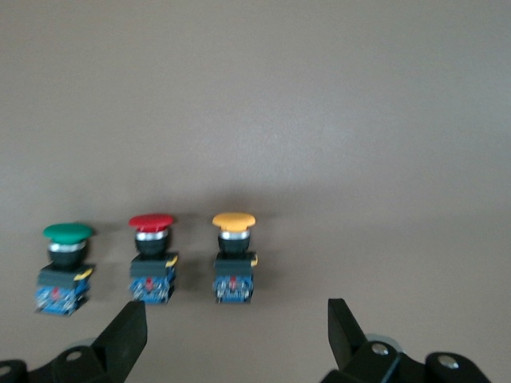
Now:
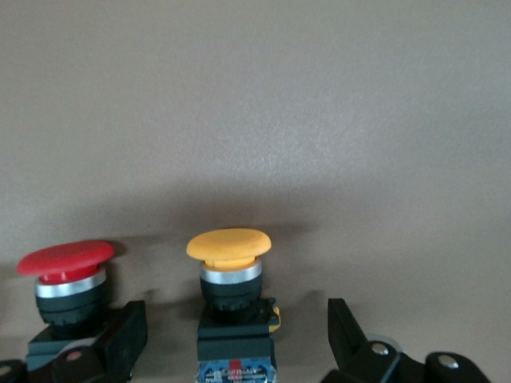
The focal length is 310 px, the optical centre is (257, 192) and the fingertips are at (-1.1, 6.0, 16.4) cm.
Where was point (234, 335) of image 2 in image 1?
[233, 265]
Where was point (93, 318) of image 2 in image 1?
[159, 254]
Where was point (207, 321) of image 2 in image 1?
[220, 257]
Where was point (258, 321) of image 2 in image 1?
[246, 259]
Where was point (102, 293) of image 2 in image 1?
[166, 241]
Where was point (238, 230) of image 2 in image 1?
[239, 213]
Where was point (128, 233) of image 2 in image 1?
[179, 211]
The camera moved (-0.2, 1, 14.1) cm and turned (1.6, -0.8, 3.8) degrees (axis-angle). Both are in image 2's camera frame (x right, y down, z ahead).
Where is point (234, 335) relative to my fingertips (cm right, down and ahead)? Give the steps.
Same point in image 1: (233, 265)
Lens distortion: small
With the camera's turn undone = (233, 265) rotated by (-1.6, 0.8, -3.8) degrees = (242, 275)
Parallax in y = 275 - 335 = -60 px
Pixels from centre = 275 - 192 = 83 px
Depth = (focal length × move down - pixels from centre × move ahead) / parallax = (310 × 1 - 83 × 14.1) / (-60) = (310 - 1170.3) / (-60) = -860.3 / (-60) = 14.3 cm
Right of the camera = (x - centre x) × depth / focal length = (234 - 257) × 14.3 / 310 = -1.1 cm
Down from the camera = (y - centre y) × depth / focal length = (335 - 192) × 14.3 / 310 = 6.6 cm
Offset = (right, down, depth) - fingertips = (-1.1, 6.6, 14.3) - (-1.1, 6.0, 16.4) = (0.0, 0.6, -2.1) cm
Would closing now pinch that exact spot? yes
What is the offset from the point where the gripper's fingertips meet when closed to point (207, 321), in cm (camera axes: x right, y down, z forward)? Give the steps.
Same point in image 1: (220, 257)
Lens distortion: small
With the camera's turn undone = (220, 257) rotated by (-1.6, 0.8, -3.8) degrees = (229, 268)
Parallax in y = 268 - 321 = -53 px
Pixels from centre = 268 - 192 = 76 px
Depth = (focal length × move down - pixels from centre × move ahead) / parallax = (310 × 1 - 76 × 14.1) / (-53) = (310 - 1071.6) / (-53) = -761.6 / (-53) = 14.4 cm
Right of the camera = (x - centre x) × depth / focal length = (207 - 257) × 14.4 / 310 = -2.3 cm
Down from the camera = (y - centre y) × depth / focal length = (321 - 192) × 14.4 / 310 = 6.0 cm
Offset = (right, down, depth) - fingertips = (-2.3, 6.0, 14.4) - (-1.1, 6.0, 16.4) = (-1.2, 0.0, -2.0) cm
Would closing now pinch that exact spot? yes
